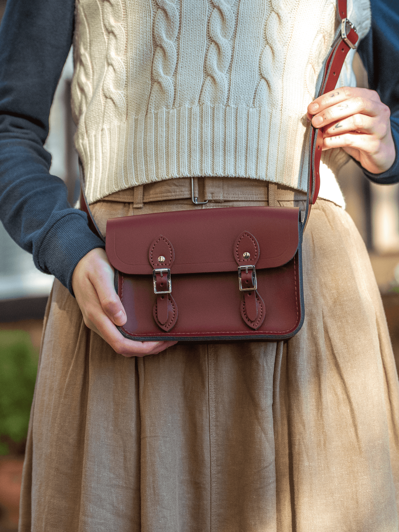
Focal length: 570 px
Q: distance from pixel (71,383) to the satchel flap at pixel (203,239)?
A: 215 mm
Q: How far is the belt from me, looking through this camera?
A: 617 mm
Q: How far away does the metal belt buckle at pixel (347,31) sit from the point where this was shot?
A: 626 mm
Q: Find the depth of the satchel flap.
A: 590 mm
